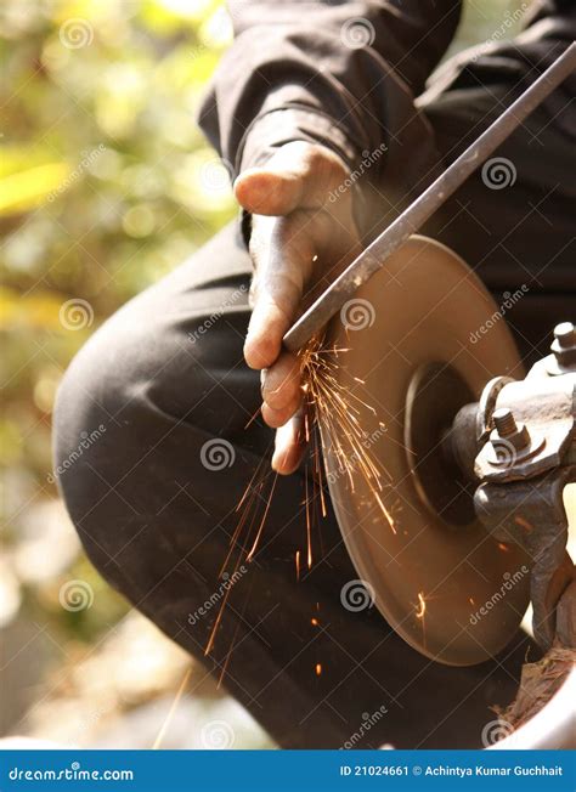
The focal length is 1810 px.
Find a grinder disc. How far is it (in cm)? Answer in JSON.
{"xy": [419, 495], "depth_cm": 97.9}
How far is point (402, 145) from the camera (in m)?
1.07
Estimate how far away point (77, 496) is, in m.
1.11
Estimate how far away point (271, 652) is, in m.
1.11
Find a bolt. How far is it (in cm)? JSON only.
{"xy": [508, 431], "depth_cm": 88.8}
